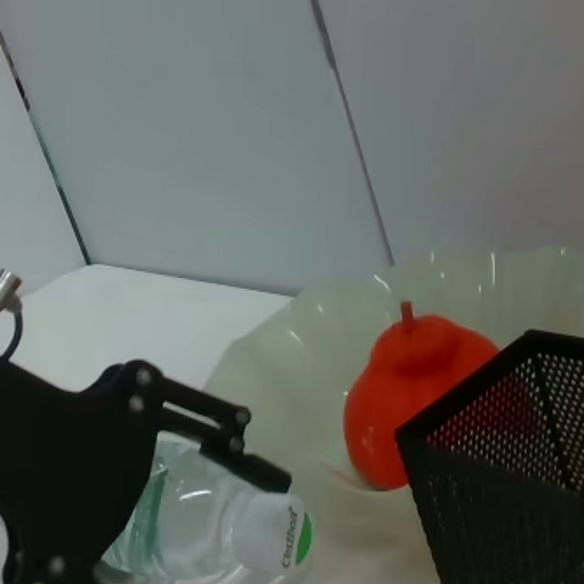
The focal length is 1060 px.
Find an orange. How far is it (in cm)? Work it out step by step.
Pixel: (417, 385)
Endpoints: (353, 466), (452, 322)
Size in the image = sqrt((452 - 353)**2 + (466 - 322)**2) = 175 px
Physical size ~ 8.3 cm
Depth = focal length * physical size / size in the image = 1060 * 8.3 / 175 = 50.3 cm
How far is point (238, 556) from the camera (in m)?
0.465
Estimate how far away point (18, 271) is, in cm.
97.1
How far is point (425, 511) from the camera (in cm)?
33.6
